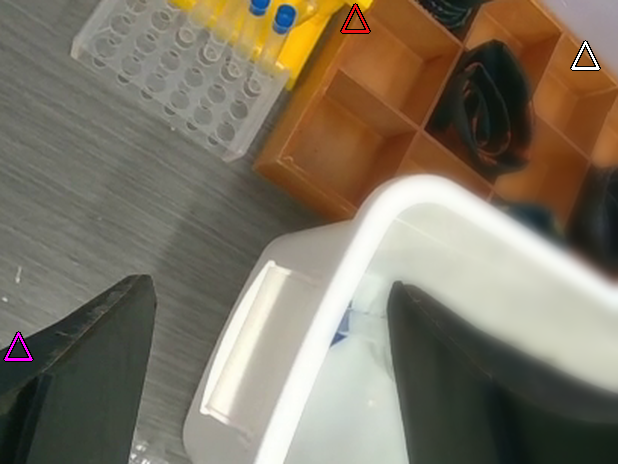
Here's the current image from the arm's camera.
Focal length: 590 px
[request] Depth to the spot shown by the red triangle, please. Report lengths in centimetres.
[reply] 44 cm
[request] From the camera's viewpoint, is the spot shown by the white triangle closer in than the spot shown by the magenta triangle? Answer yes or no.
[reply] no
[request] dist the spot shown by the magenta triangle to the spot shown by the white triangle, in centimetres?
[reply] 57 cm
